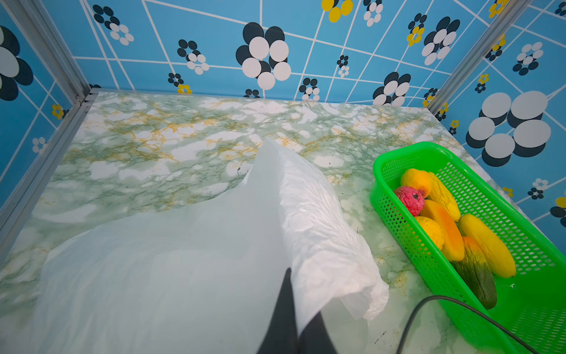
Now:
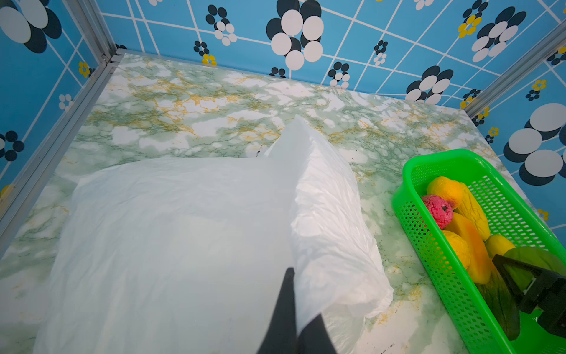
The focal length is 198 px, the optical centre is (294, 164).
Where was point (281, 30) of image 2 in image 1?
[250, 55]
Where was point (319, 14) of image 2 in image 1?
[283, 38]
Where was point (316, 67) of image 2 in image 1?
[287, 85]
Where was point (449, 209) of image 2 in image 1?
[420, 196]
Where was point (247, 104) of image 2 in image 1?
[224, 126]
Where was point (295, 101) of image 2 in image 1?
[270, 118]
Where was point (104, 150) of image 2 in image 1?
[83, 186]
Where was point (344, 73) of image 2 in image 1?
[313, 87]
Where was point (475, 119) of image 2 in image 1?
[438, 115]
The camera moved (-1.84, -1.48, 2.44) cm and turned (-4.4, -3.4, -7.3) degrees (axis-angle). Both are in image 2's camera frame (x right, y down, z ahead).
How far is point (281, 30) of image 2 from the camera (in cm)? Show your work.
Match in image 1: (250, 55)
Lens distortion: small, but non-square pixels can throw off triangulation
Depth by eye ≈ 50.9 cm
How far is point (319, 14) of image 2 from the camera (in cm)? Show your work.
Match in image 1: (283, 38)
Lens distortion: small, but non-square pixels can throw off triangulation
Depth by eye ≈ 49.0 cm
